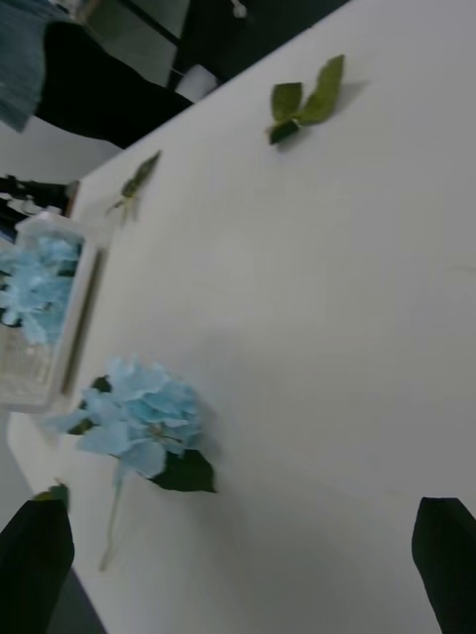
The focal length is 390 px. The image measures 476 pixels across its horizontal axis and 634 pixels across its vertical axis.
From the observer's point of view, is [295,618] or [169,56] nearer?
[295,618]

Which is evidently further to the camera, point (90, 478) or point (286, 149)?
point (90, 478)

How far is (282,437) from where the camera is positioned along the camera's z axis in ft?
1.061

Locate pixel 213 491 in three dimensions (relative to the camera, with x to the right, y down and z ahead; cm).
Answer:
(-1.8, 16.6, 37.1)

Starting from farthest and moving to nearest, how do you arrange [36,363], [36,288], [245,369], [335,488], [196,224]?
[36,363], [36,288], [196,224], [245,369], [335,488]

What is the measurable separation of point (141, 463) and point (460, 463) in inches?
9.85

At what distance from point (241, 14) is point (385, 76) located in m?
2.247

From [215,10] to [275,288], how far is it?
272.1 cm

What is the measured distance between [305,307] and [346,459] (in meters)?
0.125

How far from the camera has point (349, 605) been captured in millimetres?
251

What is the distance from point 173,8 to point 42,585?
129.30 inches

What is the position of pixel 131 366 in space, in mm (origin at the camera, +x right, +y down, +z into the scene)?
(-100, 47, 385)

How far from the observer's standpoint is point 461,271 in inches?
9.54

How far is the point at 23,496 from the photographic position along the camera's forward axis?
96.54 inches

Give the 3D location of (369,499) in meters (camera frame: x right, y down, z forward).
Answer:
(0.090, 0.120, 0.256)

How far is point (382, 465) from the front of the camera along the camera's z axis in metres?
0.255

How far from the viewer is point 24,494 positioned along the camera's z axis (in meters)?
2.456

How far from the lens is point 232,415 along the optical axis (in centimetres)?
37.5

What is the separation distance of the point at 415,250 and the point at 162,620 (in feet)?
1.387

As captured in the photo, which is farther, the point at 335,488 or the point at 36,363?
the point at 36,363

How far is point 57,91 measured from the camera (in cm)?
134.7

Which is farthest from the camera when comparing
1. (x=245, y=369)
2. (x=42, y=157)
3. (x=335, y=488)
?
(x=42, y=157)

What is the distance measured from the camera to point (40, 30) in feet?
3.999
